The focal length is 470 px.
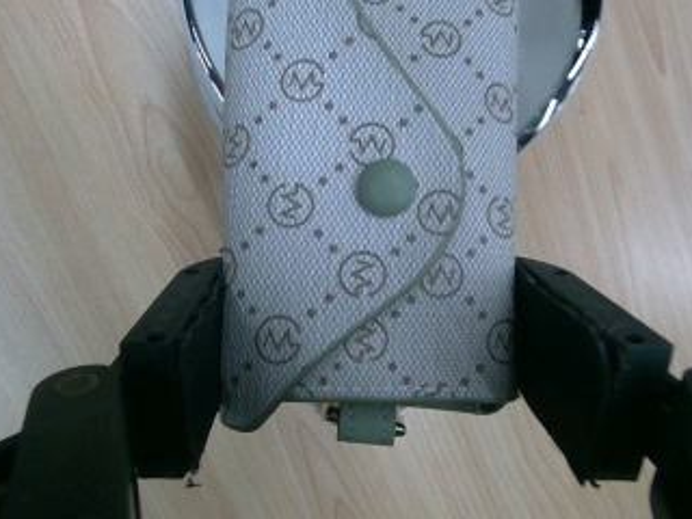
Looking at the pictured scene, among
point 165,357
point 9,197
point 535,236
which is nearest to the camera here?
point 165,357

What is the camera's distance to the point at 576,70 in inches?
5.46

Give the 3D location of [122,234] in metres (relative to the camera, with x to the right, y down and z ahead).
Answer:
(-0.099, -0.011, 0.203)

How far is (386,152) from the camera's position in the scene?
0.079 metres

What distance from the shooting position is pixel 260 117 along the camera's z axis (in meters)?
0.078

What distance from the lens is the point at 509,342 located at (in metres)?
0.084

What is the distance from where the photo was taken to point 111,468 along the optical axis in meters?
0.050

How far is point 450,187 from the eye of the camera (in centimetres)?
8.1

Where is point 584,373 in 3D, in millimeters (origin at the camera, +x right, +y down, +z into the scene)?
(35, 17, 71)

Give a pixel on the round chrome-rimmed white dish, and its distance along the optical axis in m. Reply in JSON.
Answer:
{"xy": [563, 98], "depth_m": 0.140}

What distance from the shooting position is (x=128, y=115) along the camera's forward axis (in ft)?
0.658

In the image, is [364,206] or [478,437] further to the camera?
[478,437]

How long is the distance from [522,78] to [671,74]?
0.202m

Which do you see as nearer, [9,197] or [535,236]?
[9,197]

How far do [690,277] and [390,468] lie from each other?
222 millimetres

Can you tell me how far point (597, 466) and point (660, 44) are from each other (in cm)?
29.8

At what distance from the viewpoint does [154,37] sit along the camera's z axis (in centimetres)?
20.1
